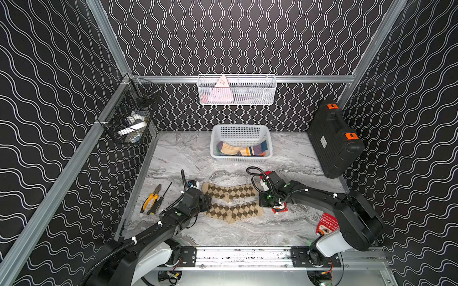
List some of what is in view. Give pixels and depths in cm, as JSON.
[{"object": "white plastic basket", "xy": [232, 143], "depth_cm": 115.8}, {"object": "cream purple striped sock", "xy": [223, 148], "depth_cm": 110.4}, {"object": "black tool case", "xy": [330, 142], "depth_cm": 93.5}, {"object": "pink triangular item", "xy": [222, 92], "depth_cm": 87.8}, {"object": "white items in black basket", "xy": [133, 131], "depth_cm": 74.4}]
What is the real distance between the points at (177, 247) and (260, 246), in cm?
36.1
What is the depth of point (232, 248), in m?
0.788
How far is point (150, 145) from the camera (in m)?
1.216
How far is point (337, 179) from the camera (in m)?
1.004
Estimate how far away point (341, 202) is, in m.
0.487
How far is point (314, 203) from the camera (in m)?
0.554
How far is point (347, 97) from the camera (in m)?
1.018
